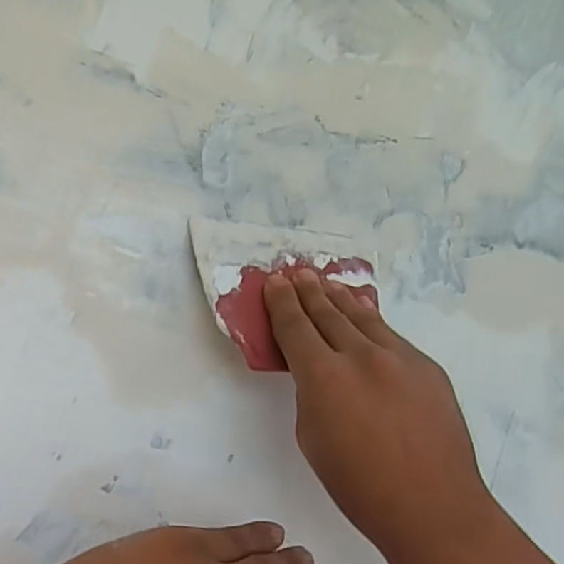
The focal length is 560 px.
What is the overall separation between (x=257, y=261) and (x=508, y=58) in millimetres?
277

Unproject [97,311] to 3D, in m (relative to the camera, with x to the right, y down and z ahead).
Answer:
(-0.105, 0.017, 0.317)

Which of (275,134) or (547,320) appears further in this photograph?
(547,320)

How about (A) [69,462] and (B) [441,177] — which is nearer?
(A) [69,462]

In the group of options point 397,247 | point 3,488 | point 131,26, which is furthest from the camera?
point 397,247

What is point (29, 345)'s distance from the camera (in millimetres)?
303

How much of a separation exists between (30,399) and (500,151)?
0.37m

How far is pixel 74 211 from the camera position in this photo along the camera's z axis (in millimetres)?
319

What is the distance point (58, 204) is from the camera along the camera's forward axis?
1.041 ft

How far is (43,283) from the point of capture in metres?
0.31

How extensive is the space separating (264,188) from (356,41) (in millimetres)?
134

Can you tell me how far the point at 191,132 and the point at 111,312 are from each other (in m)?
0.12

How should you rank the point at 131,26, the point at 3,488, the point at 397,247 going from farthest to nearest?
1. the point at 397,247
2. the point at 131,26
3. the point at 3,488

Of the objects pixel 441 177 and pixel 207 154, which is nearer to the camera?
pixel 207 154

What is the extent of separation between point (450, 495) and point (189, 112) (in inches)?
10.34

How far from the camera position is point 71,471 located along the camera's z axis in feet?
0.99

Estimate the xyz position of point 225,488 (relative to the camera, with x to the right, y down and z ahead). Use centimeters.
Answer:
(-3.4, 12.3, 33.1)

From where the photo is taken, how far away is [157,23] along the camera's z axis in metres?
0.35

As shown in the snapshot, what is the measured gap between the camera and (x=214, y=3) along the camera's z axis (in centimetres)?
36.6

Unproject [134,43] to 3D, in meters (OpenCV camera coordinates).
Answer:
(-0.091, -0.147, 0.343)

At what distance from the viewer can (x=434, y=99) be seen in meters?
0.41

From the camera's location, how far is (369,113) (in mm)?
397

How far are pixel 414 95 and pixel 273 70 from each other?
109 millimetres
